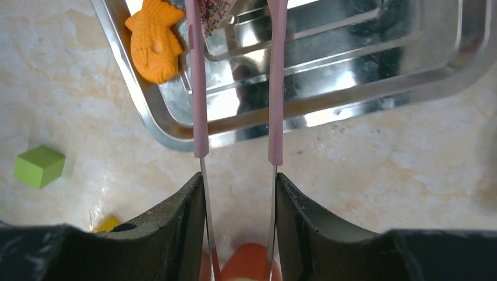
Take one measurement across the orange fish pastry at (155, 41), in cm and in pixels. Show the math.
True size ≈ 3.3 cm
Edge pixels: (130, 40), (179, 43)
Size in pixels = √((179 - 130)² + (43 - 40)²) = 49 px
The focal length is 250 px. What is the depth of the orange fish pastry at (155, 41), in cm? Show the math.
Depth = focal length × true size / size in pixels = 250 × 3.3 / 49 = 16.8 cm
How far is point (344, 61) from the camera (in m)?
0.184
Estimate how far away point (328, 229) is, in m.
0.072
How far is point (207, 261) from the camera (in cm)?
25.8
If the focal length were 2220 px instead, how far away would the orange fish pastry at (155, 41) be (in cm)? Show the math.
Depth = focal length × true size / size in pixels = 2220 × 3.3 / 49 = 149.5 cm
